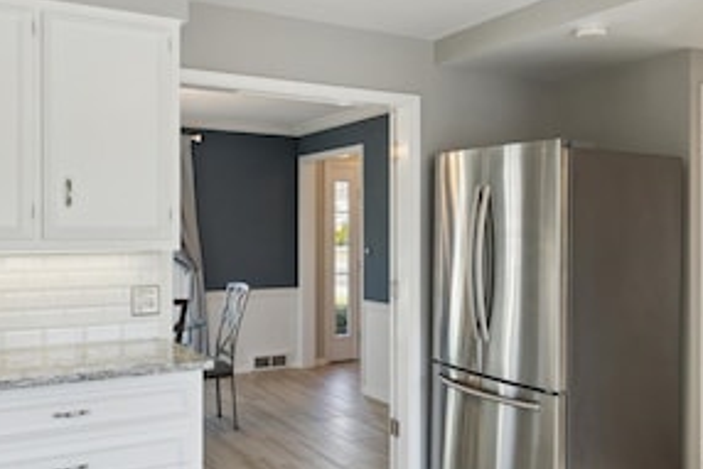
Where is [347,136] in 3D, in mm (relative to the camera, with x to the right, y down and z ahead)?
(-13, -906, 6750)

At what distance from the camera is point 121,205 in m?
2.96

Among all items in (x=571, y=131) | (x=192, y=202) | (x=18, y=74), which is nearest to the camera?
(x=18, y=74)

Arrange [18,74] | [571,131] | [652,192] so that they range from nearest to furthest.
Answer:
[18,74] → [652,192] → [571,131]

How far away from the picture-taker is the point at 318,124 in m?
7.04

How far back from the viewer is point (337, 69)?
3.76 metres

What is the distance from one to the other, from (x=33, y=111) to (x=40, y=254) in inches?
21.6

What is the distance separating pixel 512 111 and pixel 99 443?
2919 millimetres

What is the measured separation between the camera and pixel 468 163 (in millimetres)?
3650

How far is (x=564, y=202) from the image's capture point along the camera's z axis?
3144 mm

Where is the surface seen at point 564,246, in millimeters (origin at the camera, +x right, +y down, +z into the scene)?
(938, 53, 3143)

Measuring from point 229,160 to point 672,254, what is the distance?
4.81 metres

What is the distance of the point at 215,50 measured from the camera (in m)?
3.46

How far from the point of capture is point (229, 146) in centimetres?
736

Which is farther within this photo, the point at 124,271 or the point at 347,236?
the point at 347,236

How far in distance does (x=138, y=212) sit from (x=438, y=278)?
1615 millimetres

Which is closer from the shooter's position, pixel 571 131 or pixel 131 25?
pixel 131 25

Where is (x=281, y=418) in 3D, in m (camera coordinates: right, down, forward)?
(-0.51, 1.39, 5.57)

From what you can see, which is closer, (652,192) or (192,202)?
(652,192)

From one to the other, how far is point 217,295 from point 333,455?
289cm

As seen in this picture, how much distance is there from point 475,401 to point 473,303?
49 centimetres

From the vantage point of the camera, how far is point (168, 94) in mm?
3037

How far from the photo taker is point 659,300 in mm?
3470
